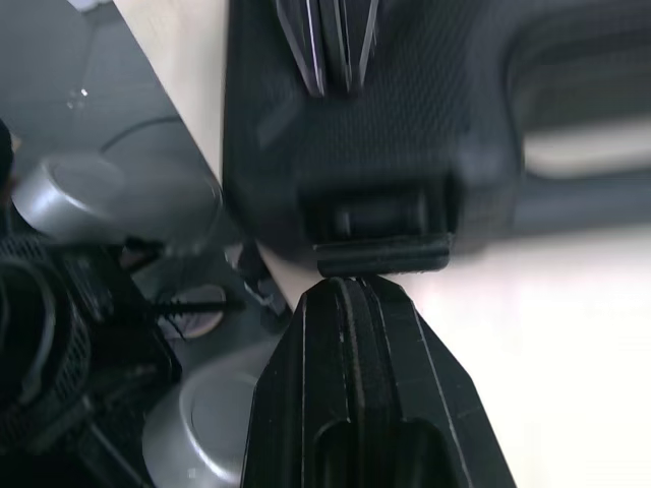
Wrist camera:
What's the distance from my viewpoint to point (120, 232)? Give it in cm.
34.9 cm
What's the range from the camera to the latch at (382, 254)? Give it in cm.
8.9 cm
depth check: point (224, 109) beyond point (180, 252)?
no
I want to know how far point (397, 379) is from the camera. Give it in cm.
6.0 cm
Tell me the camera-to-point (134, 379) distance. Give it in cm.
25.7 cm
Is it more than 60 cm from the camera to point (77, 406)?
no
